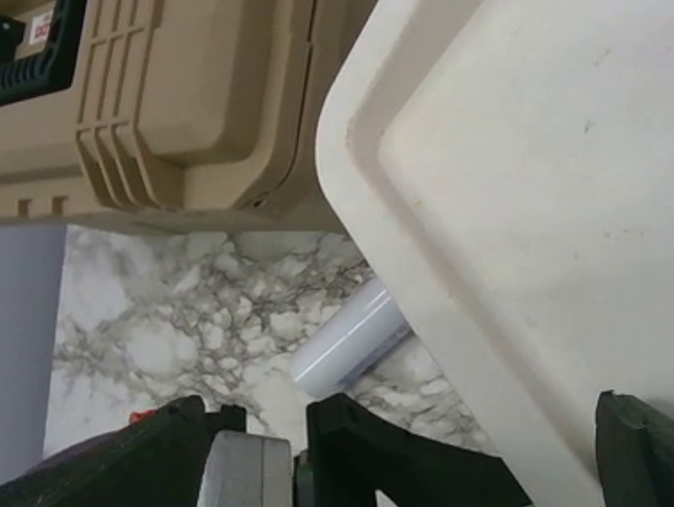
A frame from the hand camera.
From the lens, the surface at x=379, y=24 is about 197 millimetres away.
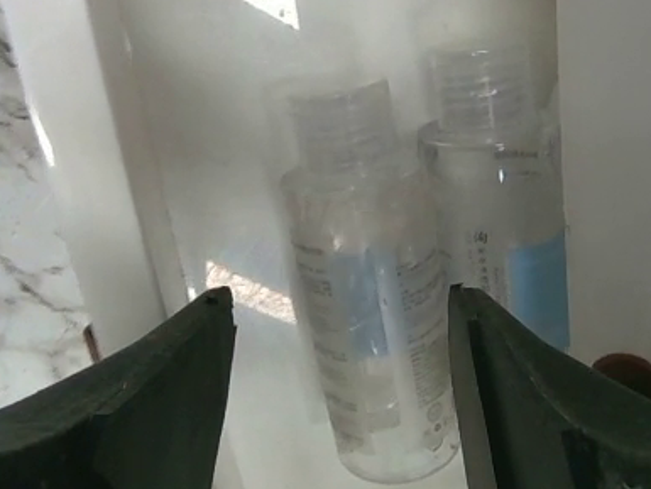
From the lens, the surface at x=393, y=425 is about 193 millimetres away.
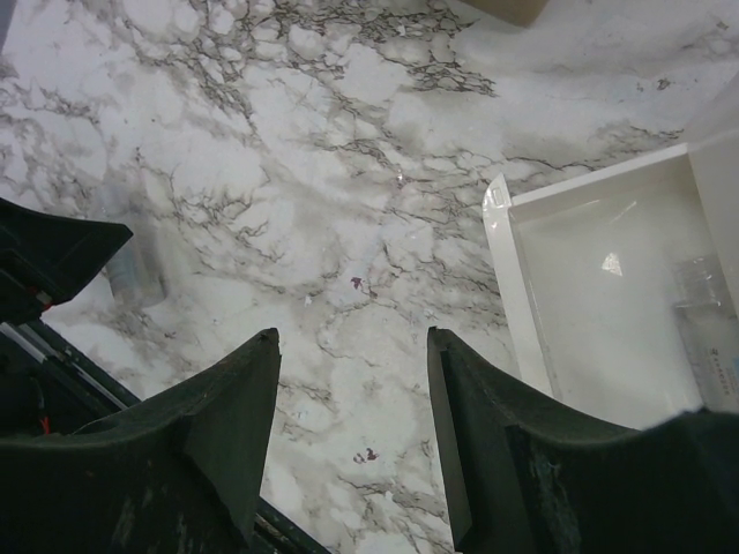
From the lens, the surface at x=277, y=429 is about 386 millimetres away.
